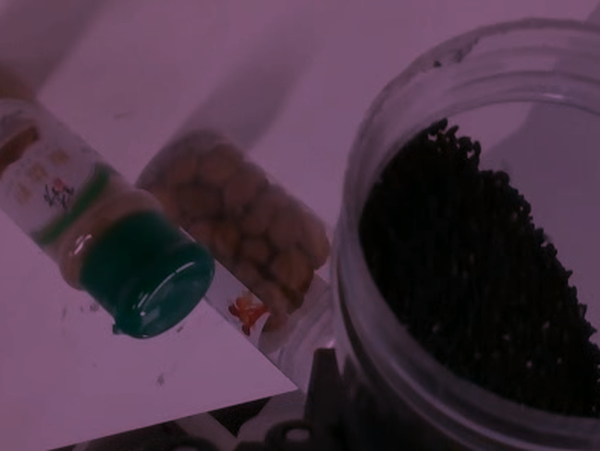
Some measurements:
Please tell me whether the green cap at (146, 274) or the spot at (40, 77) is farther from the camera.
The spot at (40, 77).
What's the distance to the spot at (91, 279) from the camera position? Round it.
0.28 m.
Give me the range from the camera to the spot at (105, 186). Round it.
0.29 m.
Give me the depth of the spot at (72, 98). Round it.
0.36 m.
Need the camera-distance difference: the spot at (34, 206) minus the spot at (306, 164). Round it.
-0.25 m.
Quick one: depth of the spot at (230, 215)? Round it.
0.41 m.
